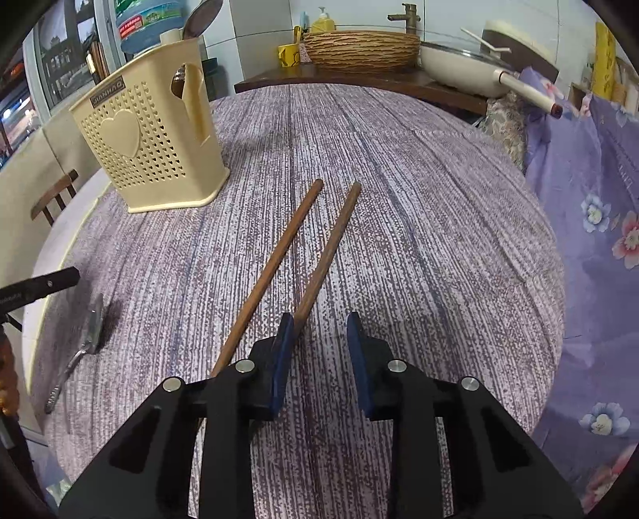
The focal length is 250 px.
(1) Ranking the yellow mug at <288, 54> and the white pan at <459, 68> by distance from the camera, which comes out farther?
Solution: The yellow mug.
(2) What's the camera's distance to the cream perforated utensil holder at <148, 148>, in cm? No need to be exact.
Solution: About 16 cm.
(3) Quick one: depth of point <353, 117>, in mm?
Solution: About 317 mm.
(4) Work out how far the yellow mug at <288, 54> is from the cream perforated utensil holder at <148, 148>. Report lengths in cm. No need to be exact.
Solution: About 94 cm.
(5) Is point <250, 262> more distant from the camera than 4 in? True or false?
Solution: True.
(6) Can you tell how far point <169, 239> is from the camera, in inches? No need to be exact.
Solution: About 8 in.
